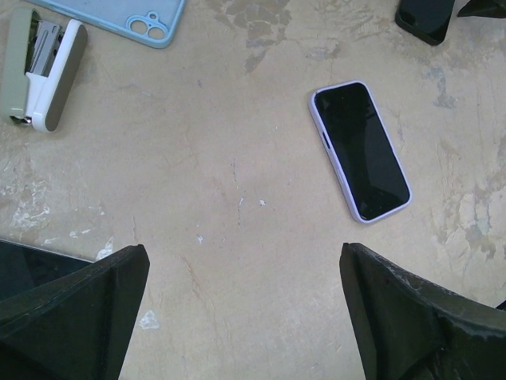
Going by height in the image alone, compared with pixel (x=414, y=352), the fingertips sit higher.
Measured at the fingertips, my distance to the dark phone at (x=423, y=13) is 429 mm.
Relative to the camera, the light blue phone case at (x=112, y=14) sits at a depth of 335 mm.
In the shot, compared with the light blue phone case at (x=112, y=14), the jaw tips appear lower.
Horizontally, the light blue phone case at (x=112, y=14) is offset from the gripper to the left.
